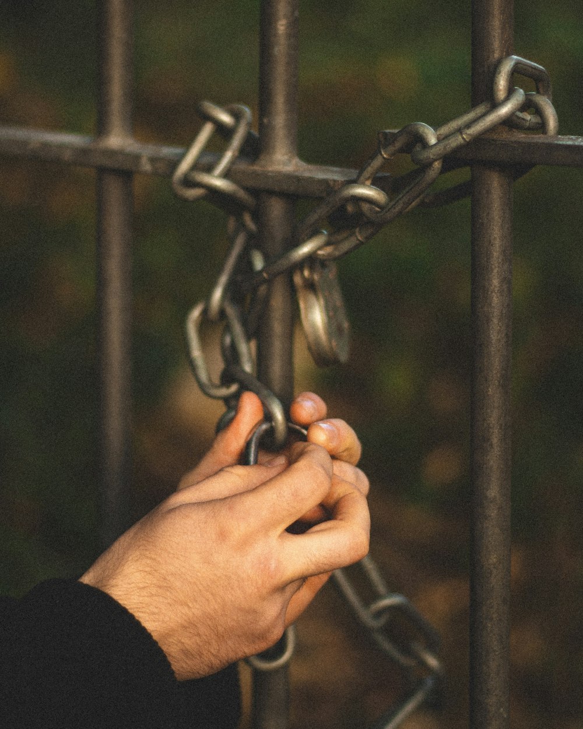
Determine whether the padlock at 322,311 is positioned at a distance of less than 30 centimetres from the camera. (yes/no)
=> No
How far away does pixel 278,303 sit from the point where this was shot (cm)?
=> Around 73.2 centimetres
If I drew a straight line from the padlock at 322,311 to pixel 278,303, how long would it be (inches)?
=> Around 1.3 inches
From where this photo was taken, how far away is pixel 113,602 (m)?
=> Around 0.674 metres
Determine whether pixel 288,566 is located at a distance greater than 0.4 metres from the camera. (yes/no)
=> Yes
